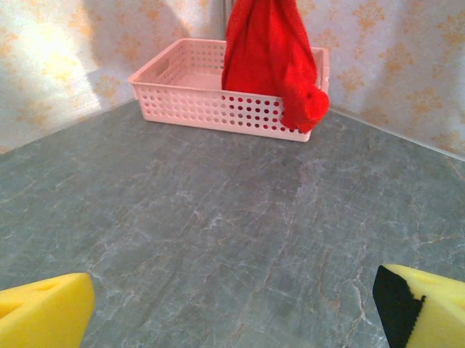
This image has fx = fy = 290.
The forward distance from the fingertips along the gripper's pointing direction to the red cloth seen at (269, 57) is 0.379m.
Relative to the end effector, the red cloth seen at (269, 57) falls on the right.
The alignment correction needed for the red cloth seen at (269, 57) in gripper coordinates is 0.051m to the right and 0.045m up.
